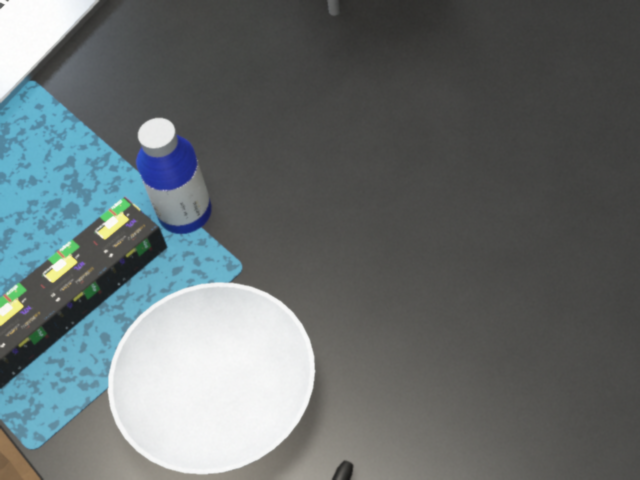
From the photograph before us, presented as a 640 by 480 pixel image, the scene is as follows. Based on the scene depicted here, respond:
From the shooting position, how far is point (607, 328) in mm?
907

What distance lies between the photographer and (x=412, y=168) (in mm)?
1008

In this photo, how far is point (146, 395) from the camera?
895 mm

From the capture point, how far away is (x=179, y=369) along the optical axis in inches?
36.11

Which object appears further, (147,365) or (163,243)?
(163,243)

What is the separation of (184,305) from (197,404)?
8.1 cm

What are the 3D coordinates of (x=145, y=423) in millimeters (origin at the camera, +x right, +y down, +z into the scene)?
(-138, 145, 878)

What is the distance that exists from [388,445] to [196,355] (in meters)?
0.18

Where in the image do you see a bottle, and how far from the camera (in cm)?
(172,178), 92.2 cm

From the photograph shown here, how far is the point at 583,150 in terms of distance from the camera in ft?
3.28

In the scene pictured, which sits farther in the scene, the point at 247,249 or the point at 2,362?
the point at 247,249

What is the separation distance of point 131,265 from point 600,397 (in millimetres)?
406

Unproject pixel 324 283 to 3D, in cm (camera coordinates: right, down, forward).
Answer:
(0.4, 3.7, 95.4)

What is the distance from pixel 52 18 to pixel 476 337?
548mm

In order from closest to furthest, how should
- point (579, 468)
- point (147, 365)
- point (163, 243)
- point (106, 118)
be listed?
1. point (579, 468)
2. point (147, 365)
3. point (163, 243)
4. point (106, 118)

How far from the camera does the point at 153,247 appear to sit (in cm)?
96.8

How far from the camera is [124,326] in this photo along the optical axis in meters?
0.95

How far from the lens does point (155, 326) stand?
906mm
